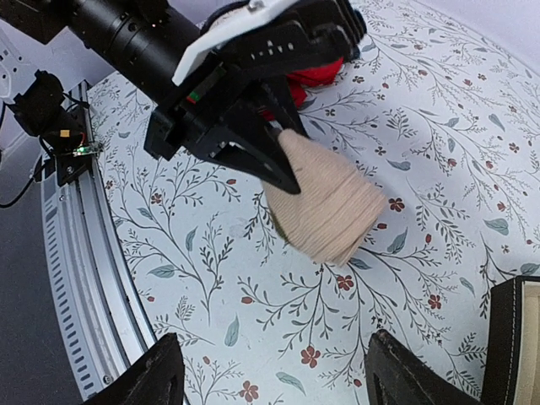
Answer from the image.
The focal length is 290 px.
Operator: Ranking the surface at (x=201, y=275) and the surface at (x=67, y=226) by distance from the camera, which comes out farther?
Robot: The surface at (x=67, y=226).
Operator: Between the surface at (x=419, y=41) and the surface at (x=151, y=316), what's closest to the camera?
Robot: The surface at (x=151, y=316).
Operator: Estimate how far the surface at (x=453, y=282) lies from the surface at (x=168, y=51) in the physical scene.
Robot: 11.6 inches.
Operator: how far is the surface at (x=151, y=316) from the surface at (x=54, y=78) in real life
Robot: 14.6 inches.
